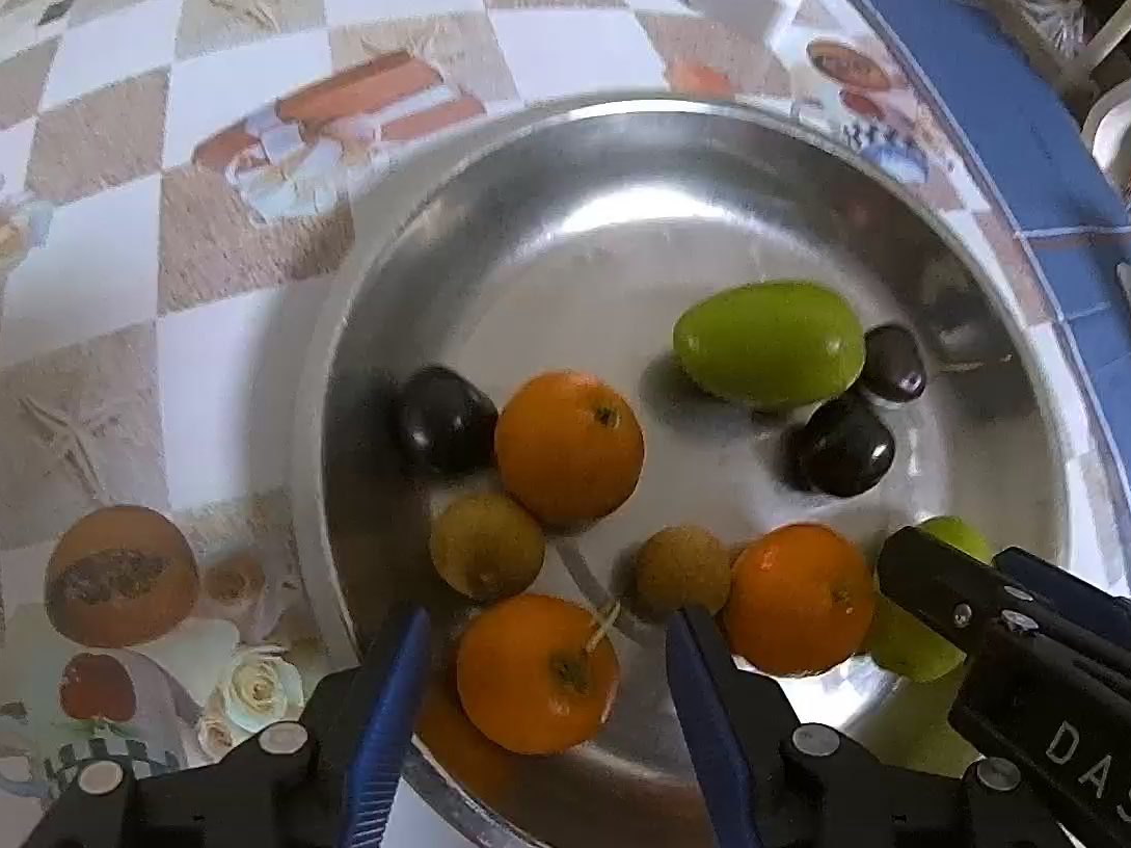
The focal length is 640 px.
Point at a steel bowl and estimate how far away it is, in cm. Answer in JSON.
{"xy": [998, 297], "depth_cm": 17.9}
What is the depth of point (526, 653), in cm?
12.9
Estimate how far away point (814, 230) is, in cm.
20.2
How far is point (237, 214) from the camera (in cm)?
18.0
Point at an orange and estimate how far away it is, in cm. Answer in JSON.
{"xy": [536, 673], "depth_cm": 12.7}
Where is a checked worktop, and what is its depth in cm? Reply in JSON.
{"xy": [14, 297], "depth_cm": 16.1}
